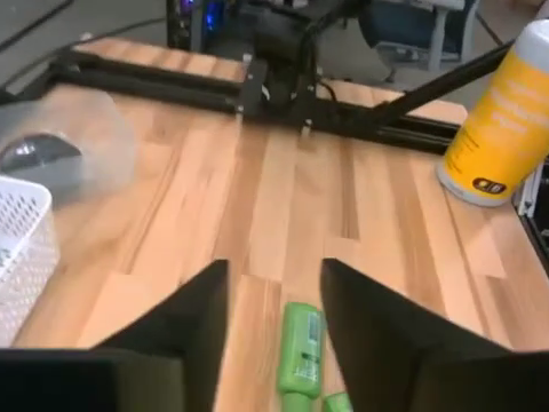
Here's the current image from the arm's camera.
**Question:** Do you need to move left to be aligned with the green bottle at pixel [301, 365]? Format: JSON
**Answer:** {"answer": false}

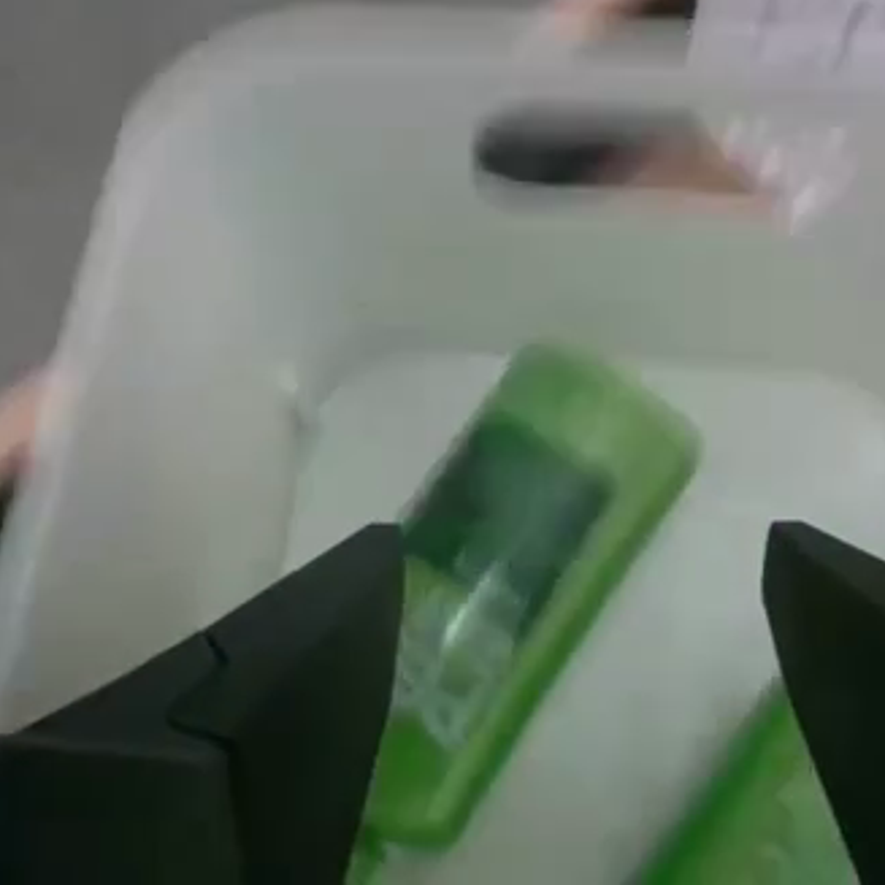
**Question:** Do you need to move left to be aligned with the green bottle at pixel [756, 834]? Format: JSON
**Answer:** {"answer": false}

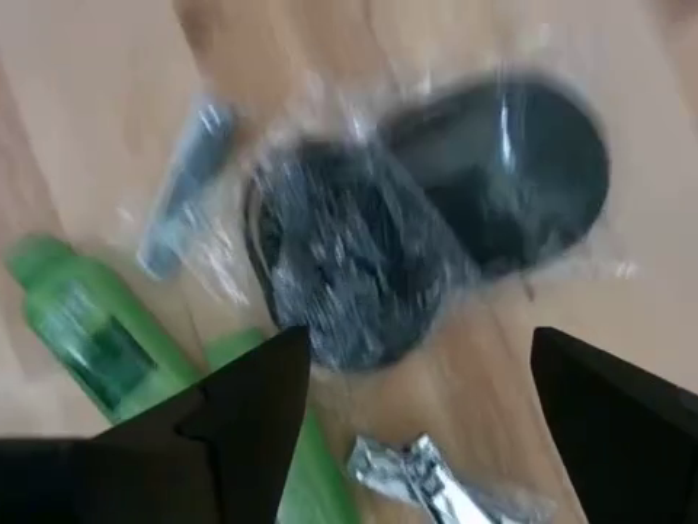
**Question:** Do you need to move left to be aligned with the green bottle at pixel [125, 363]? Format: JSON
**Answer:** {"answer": true}

